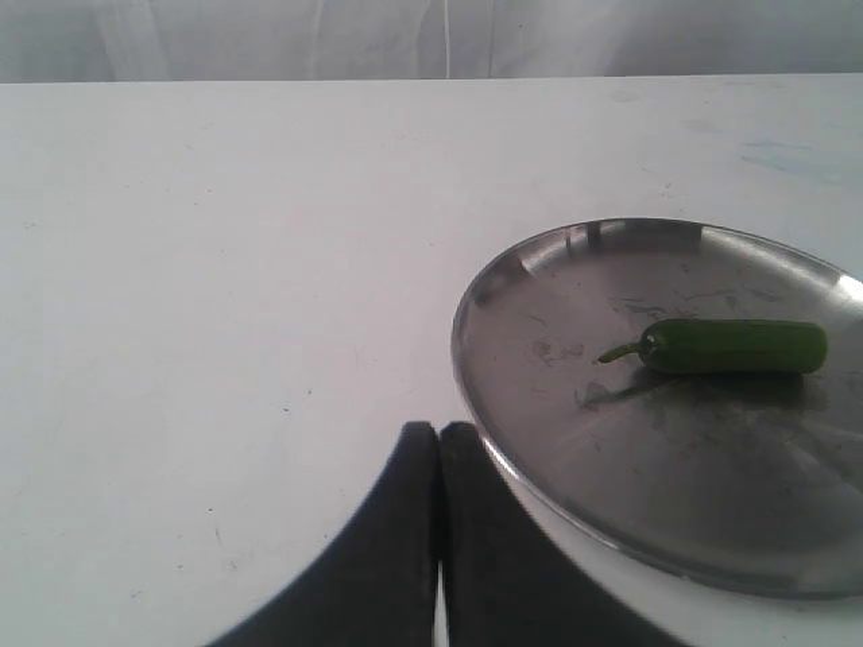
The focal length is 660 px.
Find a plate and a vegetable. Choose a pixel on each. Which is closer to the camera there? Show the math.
Plate: at (540, 500), depth ≈ 27.9 cm
Vegetable: at (728, 345), depth ≈ 33.2 cm
Compare the depths: 27.9 < 33.2
Answer: plate
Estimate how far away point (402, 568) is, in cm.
7.3
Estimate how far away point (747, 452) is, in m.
0.305
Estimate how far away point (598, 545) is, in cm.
26.5
